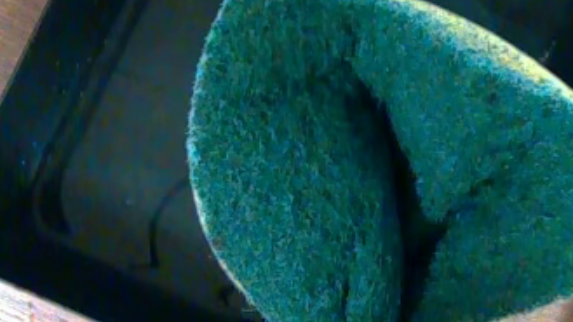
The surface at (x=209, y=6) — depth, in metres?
about 0.244 m
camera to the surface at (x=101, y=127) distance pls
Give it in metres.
about 0.250 m
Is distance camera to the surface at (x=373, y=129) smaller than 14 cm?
yes
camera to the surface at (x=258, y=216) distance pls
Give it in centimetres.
about 7.4 cm
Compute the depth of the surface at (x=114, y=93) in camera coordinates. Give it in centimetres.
about 24.9 cm
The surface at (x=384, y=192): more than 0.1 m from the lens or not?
no
